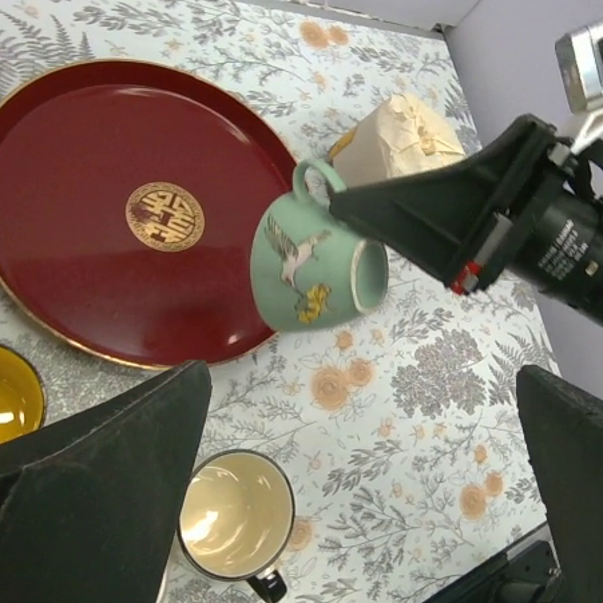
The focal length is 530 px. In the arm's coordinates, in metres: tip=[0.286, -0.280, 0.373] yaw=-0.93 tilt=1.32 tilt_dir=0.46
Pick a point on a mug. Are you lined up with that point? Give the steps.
Mug: pixel (300, 264)
Spot straight below the gripper: (117, 467)
Offset right in the picture ≈ 0.043 m
Offset up in the picture ≈ 0.103 m
Picture right, in the arm's axes = (cos(yaw), sin(yaw)) = (cos(-0.93), sin(-0.93)) = (0.598, -0.802)
Picture up, in the arm's axes = (-sin(yaw), cos(yaw)) = (0.802, 0.598)
Move = offset right × picture right + offset up × picture up = 0.043 × (0.598, -0.802) + 0.103 × (0.802, 0.598) = (0.108, 0.027) m
New position = tip + move = (0.286, -0.280) + (0.108, 0.027) = (0.394, -0.253) m
Distance to move = √(0.108² + 0.027²) = 0.111 m
Lined up (within 0.02 m)? 0.111 ≥ 0.02, so no
